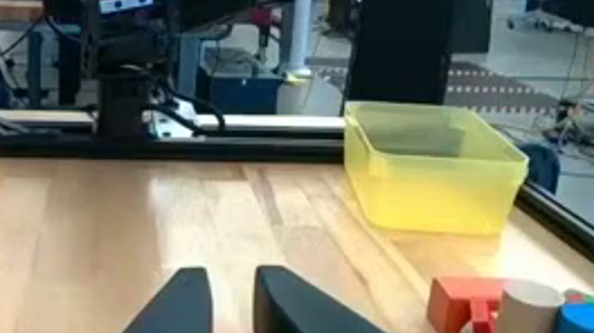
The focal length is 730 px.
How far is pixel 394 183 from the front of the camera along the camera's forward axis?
2.026 feet

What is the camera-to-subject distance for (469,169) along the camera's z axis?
2.031 feet

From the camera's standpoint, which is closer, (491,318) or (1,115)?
(491,318)

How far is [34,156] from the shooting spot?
2.411 ft

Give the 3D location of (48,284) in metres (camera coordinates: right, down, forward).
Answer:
(-0.169, 0.080, 0.480)

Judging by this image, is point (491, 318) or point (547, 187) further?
point (547, 187)

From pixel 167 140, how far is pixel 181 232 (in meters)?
0.190

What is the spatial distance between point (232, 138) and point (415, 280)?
30.7 cm

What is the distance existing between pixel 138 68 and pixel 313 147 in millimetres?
202

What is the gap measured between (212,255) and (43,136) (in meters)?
0.286

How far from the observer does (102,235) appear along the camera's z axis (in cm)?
56.8

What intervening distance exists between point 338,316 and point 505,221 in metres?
0.580

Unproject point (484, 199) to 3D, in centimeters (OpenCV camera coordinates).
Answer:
(14.6, 2.7, 63.3)

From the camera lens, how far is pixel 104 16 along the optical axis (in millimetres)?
566

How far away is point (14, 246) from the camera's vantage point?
1.743ft

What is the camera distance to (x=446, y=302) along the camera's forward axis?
0.478m

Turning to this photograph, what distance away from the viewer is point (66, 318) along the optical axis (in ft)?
1.448

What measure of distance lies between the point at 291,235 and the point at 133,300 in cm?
17.1

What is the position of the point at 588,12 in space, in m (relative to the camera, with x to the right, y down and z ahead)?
(1.416, -0.766, 4.054)

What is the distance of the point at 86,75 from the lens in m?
0.708
